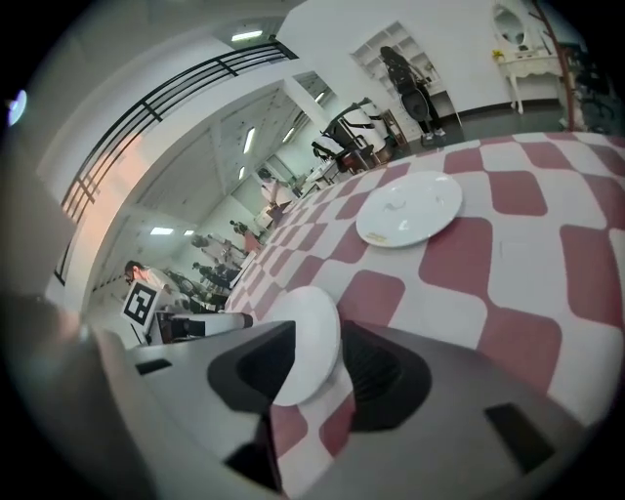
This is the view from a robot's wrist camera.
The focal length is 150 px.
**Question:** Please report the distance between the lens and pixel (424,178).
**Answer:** 7.4 inches.

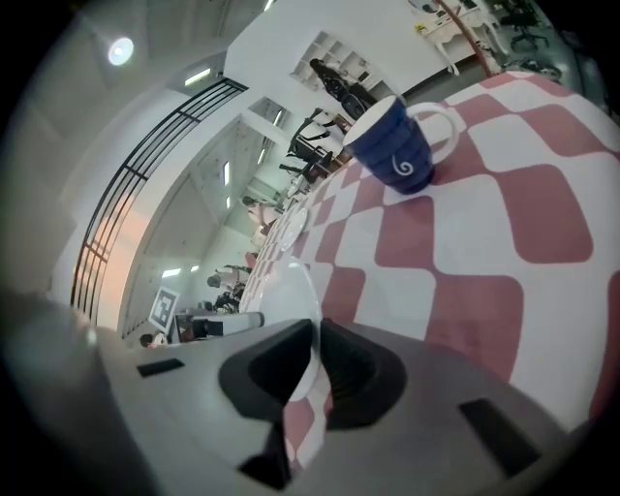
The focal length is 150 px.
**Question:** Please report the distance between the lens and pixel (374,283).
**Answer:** 5.7 inches.

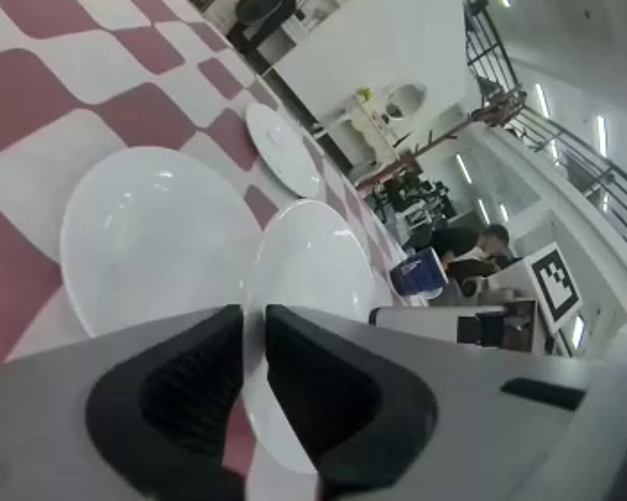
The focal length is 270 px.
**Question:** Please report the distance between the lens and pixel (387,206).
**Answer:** 187.3 inches.

